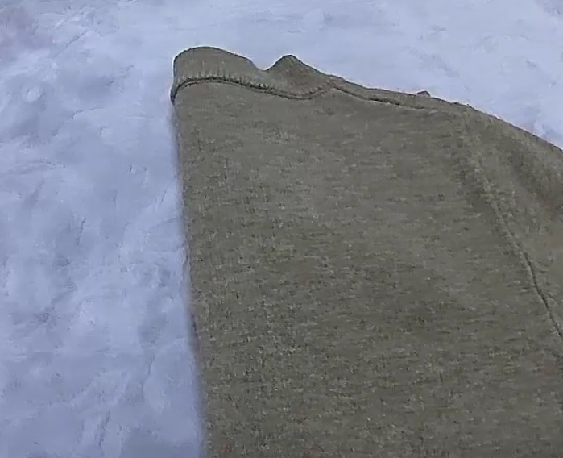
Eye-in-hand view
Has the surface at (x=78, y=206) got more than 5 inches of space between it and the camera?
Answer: yes
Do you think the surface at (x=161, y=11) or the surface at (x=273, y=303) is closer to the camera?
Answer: the surface at (x=273, y=303)
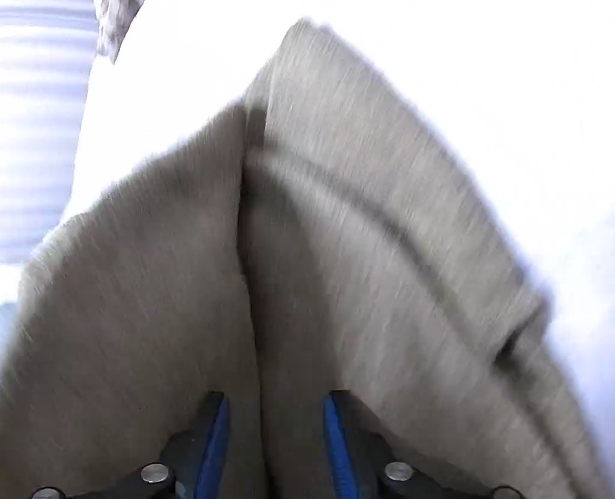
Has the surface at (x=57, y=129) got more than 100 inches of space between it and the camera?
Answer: no
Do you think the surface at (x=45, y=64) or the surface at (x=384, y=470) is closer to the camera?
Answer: the surface at (x=384, y=470)
